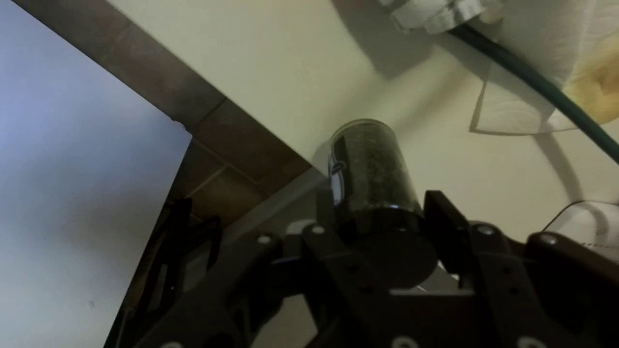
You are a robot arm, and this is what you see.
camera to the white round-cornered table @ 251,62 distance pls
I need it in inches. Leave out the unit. 8.6
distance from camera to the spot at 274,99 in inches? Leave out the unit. 9.3
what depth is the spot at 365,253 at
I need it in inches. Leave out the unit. 5.9
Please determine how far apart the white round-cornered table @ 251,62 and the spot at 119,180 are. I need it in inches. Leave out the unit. 27.5
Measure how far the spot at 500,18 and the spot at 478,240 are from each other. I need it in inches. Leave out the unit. 5.0
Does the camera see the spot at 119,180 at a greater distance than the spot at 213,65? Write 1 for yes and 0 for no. 1
